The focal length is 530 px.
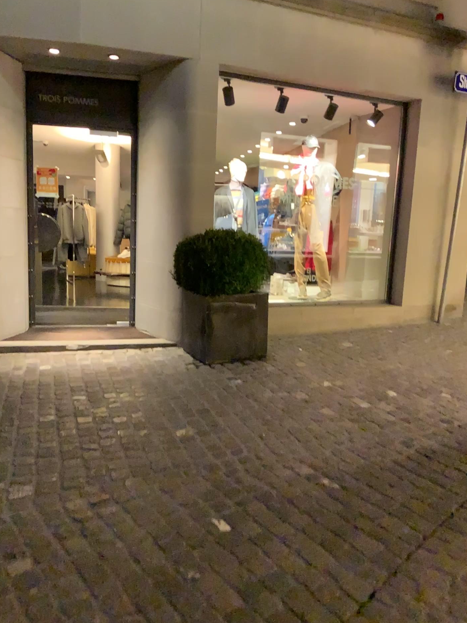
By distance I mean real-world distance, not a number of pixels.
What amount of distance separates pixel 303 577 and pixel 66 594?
0.82 m

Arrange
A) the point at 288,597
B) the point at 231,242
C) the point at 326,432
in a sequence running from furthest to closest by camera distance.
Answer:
the point at 231,242
the point at 326,432
the point at 288,597

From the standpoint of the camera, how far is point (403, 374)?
14.2 ft

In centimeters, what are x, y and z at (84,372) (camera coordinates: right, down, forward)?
(-119, 48, 421)

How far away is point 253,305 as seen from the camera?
4.58 m

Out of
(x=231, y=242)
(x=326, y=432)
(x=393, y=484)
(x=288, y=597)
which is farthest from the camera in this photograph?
(x=231, y=242)

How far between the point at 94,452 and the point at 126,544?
2.78 feet

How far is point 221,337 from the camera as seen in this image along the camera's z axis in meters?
4.48

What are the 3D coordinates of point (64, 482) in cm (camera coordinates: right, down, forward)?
(-80, 81, 251)

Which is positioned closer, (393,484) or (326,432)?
(393,484)

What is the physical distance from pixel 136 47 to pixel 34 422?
10.6ft

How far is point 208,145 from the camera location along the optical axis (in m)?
4.87

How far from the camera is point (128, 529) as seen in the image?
2.15 meters

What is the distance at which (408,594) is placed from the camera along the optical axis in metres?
1.83

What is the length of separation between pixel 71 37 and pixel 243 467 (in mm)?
3790

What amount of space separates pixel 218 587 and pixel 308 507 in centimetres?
64

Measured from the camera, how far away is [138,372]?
14.1ft

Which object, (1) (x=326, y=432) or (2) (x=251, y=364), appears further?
(2) (x=251, y=364)

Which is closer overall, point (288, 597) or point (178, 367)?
point (288, 597)

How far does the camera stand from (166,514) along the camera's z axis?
226cm

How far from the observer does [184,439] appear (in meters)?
3.02

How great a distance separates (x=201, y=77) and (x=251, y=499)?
3.83 metres

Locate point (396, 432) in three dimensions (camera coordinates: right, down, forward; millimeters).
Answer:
(973, 723, 3186)
